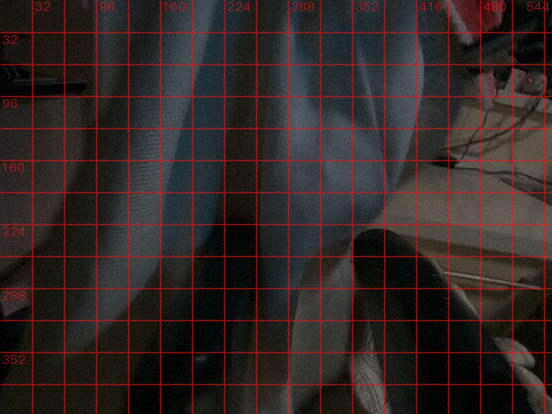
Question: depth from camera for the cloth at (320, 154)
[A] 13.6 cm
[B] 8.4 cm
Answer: [B]

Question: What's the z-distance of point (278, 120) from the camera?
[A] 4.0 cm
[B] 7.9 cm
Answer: [B]

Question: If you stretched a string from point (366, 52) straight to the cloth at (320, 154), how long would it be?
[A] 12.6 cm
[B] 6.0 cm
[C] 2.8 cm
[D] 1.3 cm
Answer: [C]

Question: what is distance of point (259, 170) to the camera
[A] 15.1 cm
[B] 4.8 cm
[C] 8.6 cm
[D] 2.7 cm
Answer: [C]

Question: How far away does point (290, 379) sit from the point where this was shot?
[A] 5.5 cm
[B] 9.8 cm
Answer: [B]

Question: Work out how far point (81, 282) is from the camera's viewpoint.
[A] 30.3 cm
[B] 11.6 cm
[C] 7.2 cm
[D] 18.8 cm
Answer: [C]

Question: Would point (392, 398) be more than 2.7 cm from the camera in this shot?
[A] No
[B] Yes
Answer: [B]

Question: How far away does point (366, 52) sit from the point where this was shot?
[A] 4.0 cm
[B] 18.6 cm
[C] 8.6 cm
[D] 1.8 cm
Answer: [C]

